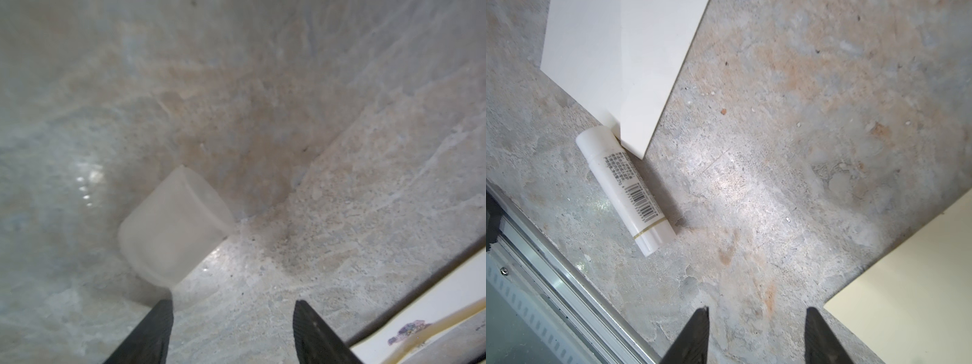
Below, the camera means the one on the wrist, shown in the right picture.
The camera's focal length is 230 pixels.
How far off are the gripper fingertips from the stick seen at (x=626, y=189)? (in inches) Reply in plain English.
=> The Euclidean distance from the gripper fingertips to the stick seen at (x=626, y=189) is 4.6 inches.
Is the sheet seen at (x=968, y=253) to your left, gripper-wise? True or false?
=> False.
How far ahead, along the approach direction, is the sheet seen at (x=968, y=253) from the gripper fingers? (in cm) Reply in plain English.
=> The approach depth from the fingertips to the sheet seen at (x=968, y=253) is about 2.7 centimetres.
